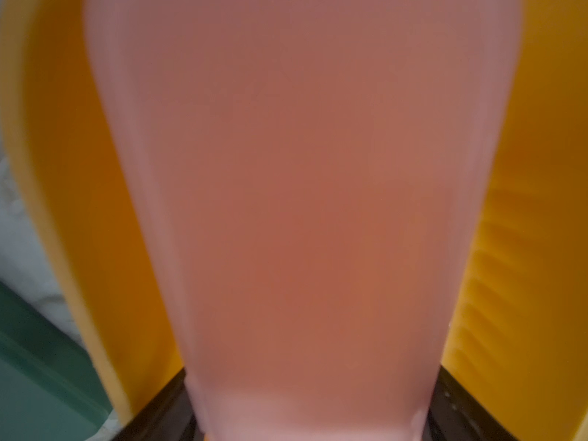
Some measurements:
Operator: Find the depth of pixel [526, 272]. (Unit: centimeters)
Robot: Roughly 9.3cm.
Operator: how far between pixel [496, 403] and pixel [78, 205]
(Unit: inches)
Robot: I'd say 7.1in.
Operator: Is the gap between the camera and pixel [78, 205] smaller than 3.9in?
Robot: Yep
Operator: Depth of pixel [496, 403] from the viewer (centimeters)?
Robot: About 10.9cm from the camera.
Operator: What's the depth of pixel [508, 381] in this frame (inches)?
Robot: It's roughly 4.0in from the lens.
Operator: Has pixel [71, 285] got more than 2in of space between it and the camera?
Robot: Yep
